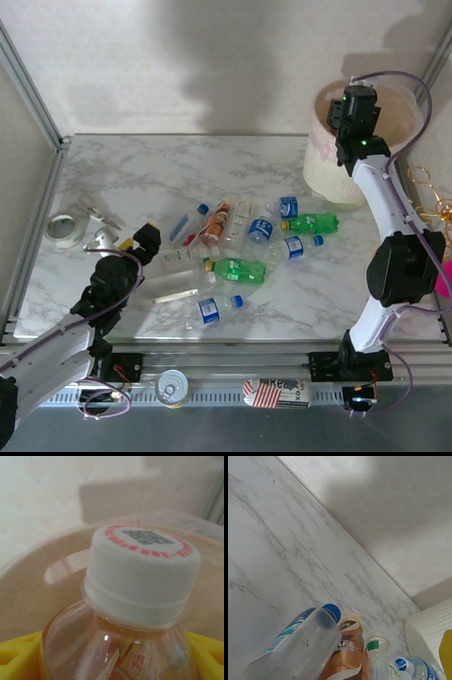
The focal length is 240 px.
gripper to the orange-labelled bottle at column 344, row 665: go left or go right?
right
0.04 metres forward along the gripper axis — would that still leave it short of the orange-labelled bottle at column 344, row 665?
yes
